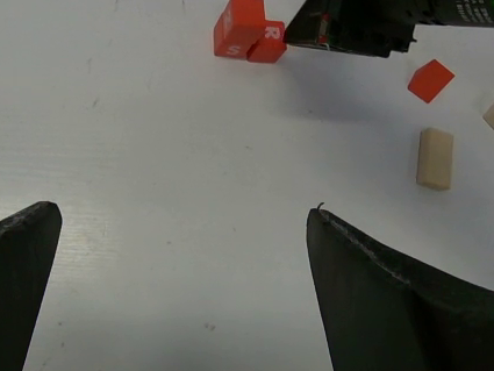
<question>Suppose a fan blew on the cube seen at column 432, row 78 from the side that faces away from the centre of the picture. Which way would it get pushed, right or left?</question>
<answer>Left.</answer>
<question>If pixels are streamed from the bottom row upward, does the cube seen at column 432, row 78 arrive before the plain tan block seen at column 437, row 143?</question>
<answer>No.</answer>
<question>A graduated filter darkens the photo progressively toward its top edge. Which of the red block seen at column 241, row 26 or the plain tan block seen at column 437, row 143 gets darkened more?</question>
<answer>The red block.</answer>
